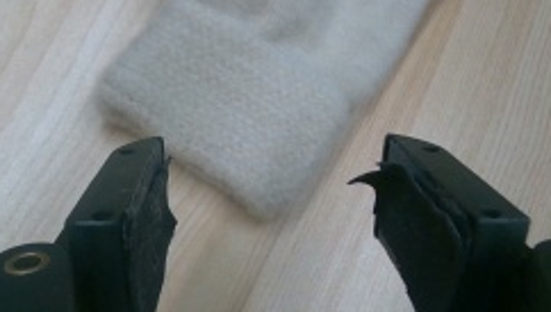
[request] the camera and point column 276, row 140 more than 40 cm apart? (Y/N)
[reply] N
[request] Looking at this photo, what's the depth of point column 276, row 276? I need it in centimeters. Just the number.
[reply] 16
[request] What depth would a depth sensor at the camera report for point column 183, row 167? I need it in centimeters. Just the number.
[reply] 17
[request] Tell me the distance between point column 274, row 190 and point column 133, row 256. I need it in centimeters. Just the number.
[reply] 9
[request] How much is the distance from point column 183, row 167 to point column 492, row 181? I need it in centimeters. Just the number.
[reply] 12
